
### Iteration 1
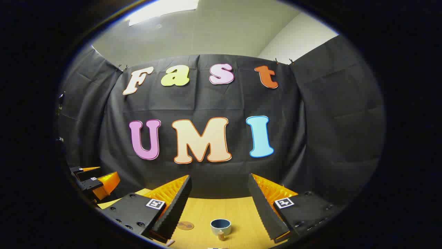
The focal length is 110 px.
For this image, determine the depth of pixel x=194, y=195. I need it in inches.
24
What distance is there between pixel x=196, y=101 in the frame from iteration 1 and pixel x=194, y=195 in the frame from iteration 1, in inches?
29
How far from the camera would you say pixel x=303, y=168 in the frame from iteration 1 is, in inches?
26

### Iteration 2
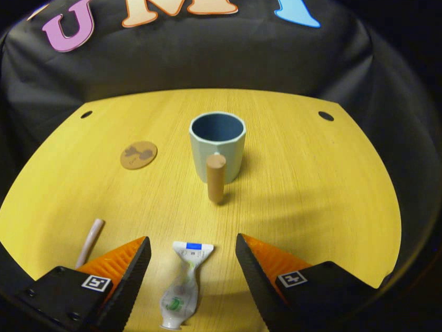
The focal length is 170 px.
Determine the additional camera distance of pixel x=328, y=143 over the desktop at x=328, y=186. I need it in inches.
3
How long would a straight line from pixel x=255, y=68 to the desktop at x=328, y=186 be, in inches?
18
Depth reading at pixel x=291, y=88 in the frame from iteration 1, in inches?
32
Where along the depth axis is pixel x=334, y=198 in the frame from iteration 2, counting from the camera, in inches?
10
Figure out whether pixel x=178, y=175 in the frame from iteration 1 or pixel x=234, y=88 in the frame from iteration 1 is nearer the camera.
pixel x=178, y=175 in the frame from iteration 1
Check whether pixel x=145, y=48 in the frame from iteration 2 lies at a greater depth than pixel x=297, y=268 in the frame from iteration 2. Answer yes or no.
yes
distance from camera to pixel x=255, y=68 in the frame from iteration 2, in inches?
19
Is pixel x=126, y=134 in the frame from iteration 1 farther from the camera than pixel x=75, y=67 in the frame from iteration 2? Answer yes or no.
yes
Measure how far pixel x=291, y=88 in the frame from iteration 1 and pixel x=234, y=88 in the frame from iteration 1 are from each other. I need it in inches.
22
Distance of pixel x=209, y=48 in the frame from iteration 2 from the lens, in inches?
16
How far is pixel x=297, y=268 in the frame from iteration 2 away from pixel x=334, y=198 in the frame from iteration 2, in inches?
9
